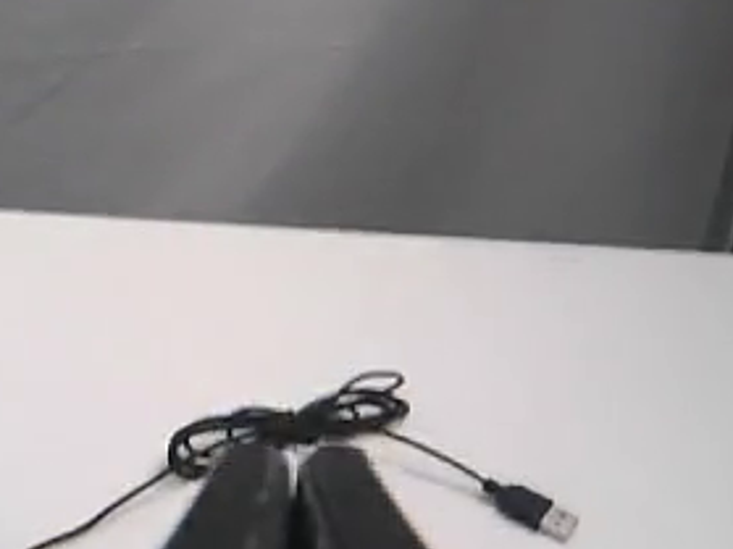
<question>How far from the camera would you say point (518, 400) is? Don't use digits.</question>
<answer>Six hundred twenty-two millimetres</answer>
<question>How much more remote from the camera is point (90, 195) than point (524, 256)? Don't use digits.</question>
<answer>Five hundred thirty millimetres</answer>
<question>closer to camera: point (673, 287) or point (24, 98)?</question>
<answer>Point (673, 287)</answer>
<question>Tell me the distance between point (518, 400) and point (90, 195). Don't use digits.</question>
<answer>Seven hundred thirty-nine millimetres</answer>
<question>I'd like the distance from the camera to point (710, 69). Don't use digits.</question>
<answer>One thousand two hundred twenty-three millimetres</answer>
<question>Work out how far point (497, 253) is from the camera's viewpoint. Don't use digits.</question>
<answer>Seven hundred thirty-two millimetres</answer>
